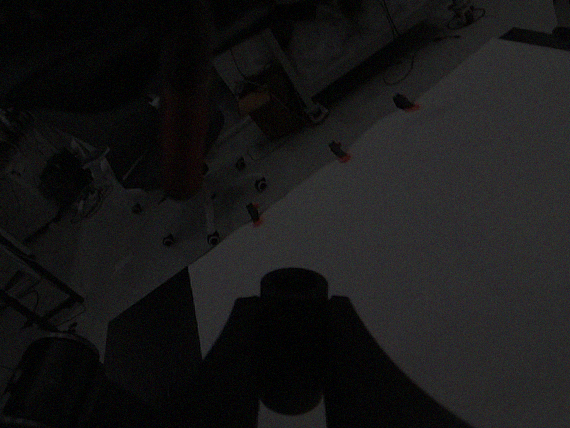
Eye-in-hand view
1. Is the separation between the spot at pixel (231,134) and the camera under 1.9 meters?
no
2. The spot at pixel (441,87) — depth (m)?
0.67
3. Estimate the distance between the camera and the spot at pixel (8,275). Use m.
3.08
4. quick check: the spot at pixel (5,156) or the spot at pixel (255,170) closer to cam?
spot at pixel (255,170)
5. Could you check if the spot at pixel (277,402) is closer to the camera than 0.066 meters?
no
